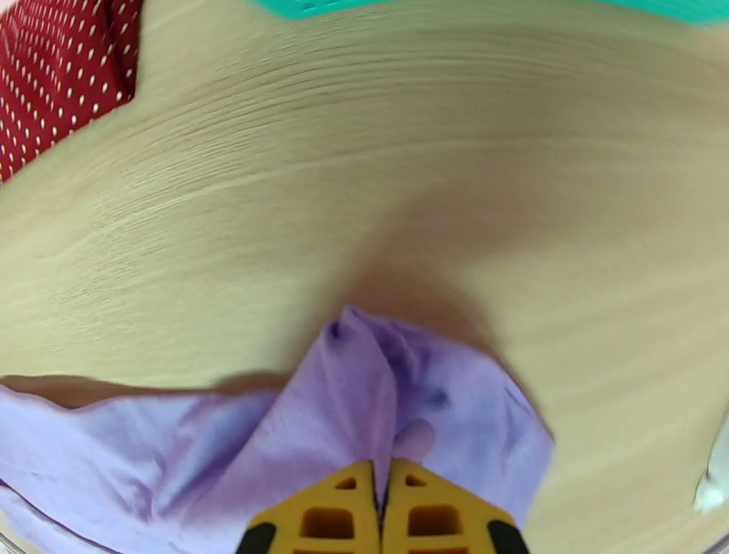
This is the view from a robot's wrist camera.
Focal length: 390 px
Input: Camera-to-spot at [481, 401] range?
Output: The distance between the lens and the spot at [481, 401] is 15.9 centimetres.
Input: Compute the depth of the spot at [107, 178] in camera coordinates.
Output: The image puts the spot at [107, 178] at a depth of 16.1 centimetres.
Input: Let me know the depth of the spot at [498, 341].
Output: Measured from the camera, the spot at [498, 341] is 16.2 centimetres away.
